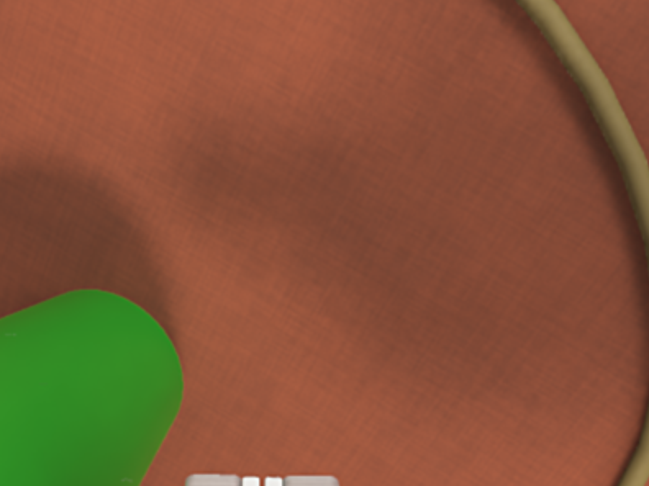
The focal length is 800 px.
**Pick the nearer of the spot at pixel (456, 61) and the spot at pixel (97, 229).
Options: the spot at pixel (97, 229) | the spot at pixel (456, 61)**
the spot at pixel (456, 61)

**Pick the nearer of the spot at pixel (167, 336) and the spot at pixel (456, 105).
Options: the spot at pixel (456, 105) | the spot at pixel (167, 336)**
the spot at pixel (456, 105)

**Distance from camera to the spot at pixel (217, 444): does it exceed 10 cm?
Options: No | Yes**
Yes

